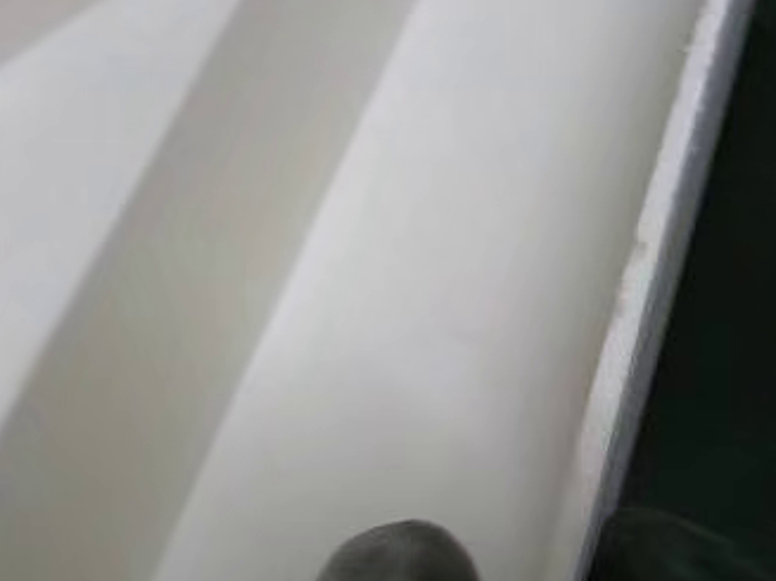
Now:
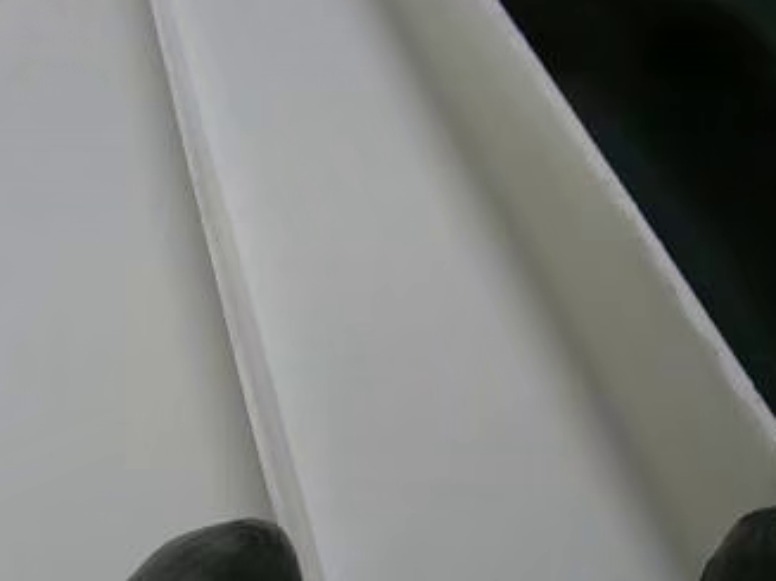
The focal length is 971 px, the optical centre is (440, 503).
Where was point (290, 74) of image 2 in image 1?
out of view
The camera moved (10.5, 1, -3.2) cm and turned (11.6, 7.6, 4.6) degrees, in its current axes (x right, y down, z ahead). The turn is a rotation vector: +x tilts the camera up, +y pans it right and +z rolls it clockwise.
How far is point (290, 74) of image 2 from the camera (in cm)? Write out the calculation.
Same point in image 1: out of view, so can't triangulate
Depth ≈ 18.9 cm
